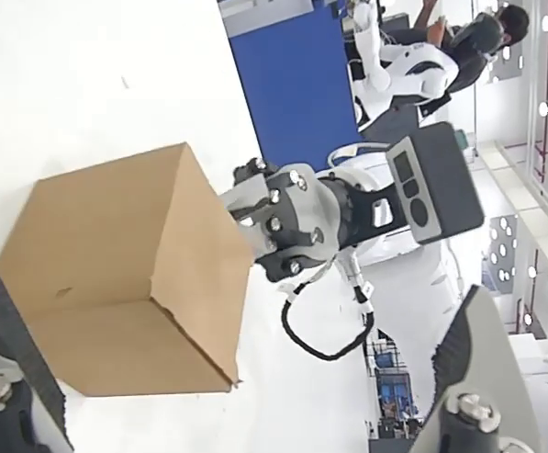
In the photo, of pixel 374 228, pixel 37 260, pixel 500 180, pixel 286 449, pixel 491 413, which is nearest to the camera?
pixel 491 413

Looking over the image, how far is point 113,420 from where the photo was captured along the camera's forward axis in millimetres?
226

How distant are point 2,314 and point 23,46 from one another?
184 mm

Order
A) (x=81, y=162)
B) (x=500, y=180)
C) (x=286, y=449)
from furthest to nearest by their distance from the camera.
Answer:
(x=500, y=180), (x=286, y=449), (x=81, y=162)

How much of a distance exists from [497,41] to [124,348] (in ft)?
8.48

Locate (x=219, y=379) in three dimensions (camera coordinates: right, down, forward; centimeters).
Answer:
(-2.4, 6.7, 18.8)

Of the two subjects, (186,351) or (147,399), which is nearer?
(186,351)

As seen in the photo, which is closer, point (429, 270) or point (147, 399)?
point (147, 399)

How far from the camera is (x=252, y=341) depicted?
484 mm

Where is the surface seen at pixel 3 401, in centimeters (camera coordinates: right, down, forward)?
(-4.6, 2.9, 6.7)

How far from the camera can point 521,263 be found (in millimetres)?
6373

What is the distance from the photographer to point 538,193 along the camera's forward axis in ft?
21.41

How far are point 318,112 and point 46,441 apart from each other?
1125 mm

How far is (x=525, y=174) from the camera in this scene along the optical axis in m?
6.65

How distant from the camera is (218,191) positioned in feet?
1.48

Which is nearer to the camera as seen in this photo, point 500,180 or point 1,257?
point 1,257

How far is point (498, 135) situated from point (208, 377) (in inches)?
293.39

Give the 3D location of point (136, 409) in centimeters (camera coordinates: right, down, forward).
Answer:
(-8.3, 11.0, 25.0)

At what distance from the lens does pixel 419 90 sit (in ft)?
7.48

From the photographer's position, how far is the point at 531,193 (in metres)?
6.58

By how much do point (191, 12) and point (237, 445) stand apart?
1.410 ft

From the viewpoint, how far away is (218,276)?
0.673 feet
